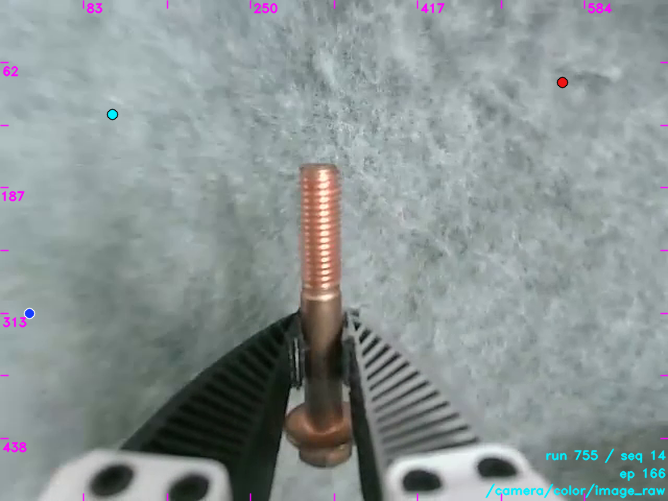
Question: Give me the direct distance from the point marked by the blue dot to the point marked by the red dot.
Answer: 23.5 cm.

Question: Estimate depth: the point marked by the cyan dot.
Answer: 17.8 cm.

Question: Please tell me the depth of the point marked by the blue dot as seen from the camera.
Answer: 21.5 cm.

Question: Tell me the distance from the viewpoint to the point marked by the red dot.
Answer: 14.9 cm.

